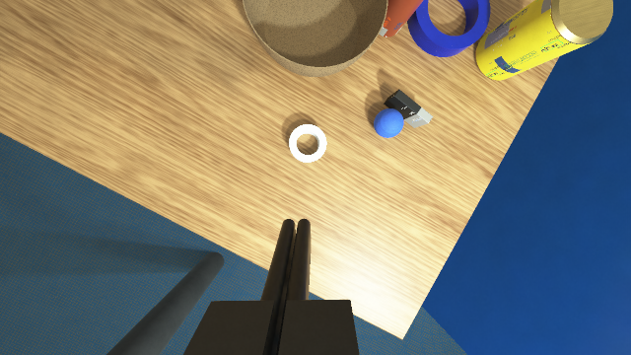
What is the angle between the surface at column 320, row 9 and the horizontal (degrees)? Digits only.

0

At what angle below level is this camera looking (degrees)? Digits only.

84

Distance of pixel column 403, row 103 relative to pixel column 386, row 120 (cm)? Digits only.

3.3

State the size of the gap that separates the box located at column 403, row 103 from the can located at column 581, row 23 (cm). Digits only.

12.3

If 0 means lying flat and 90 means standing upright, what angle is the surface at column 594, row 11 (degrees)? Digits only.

0

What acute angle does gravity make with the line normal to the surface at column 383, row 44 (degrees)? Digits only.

0

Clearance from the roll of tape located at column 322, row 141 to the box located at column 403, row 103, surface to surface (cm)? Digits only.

10.2

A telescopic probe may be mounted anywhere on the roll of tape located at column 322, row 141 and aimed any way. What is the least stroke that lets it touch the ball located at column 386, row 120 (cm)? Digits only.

7.0

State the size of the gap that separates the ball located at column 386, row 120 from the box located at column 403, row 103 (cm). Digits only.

0.7

